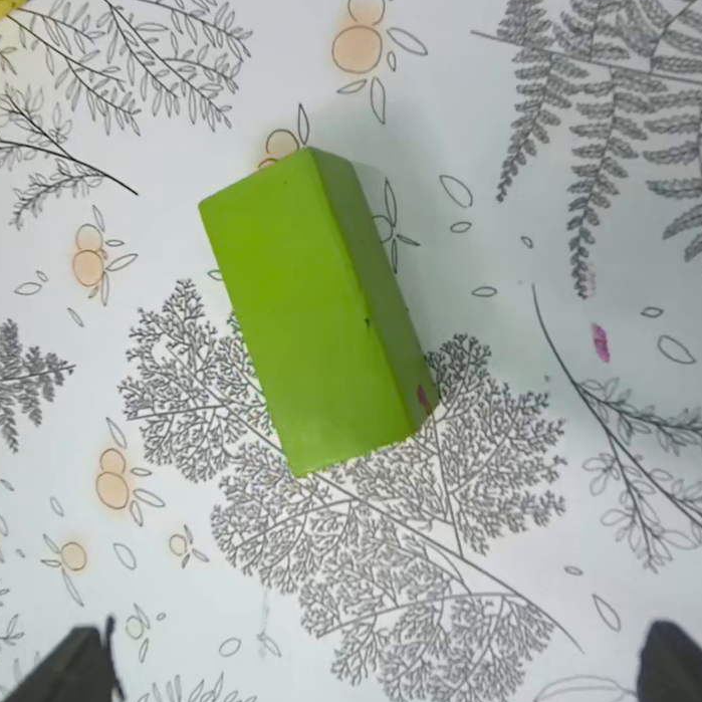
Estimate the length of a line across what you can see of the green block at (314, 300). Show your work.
Physical span ≈ 6.1 cm
Edge pixels: (265, 167), (371, 452)
Span in pixels = √((371 - 265)² + (452 - 167)²) = 304 px
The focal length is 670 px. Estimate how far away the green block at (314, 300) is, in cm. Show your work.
Distance = focal length × physical span / span in pixels = 670 × 6.1 / 304 = 13.4 cm
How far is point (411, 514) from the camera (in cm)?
17.0
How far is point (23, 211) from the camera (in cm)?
20.0
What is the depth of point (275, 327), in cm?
14.6
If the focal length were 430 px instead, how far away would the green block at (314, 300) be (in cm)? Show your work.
Distance = focal length × physical span / span in pixels = 430 × 6.1 / 304 = 8.6 cm
